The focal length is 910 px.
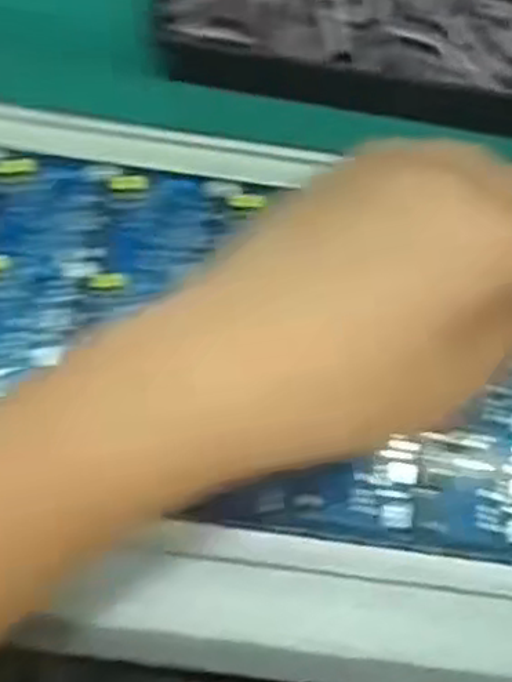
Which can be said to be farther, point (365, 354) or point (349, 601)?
point (349, 601)

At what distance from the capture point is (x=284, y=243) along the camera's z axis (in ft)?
0.831

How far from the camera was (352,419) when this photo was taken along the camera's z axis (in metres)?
0.250

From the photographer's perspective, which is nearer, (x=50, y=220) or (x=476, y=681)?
(x=476, y=681)

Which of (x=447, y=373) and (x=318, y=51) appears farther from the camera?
(x=318, y=51)

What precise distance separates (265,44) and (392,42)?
0.177 ft

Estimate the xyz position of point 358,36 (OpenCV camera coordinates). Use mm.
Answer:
(42, -127, 368)

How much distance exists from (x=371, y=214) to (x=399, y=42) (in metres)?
0.151

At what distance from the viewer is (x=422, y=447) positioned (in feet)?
1.205

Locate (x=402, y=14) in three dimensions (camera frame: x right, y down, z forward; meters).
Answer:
(0.062, -0.138, 0.371)

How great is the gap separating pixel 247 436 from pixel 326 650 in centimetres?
12.9

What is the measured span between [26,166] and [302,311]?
0.178 meters

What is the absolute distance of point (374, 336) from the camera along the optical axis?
0.250m

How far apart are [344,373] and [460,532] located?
0.137m

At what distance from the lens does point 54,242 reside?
0.377 meters

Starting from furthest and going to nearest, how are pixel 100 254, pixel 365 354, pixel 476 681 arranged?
pixel 100 254, pixel 476 681, pixel 365 354

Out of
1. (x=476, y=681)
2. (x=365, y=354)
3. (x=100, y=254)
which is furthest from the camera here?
(x=100, y=254)

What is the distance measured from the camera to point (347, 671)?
346mm

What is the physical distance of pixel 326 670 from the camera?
34.5 centimetres

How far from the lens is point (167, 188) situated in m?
0.376

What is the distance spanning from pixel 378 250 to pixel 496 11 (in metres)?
0.182

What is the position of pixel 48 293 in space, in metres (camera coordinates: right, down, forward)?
(-0.083, -0.020, 0.374)

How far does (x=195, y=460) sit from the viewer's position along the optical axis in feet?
0.821
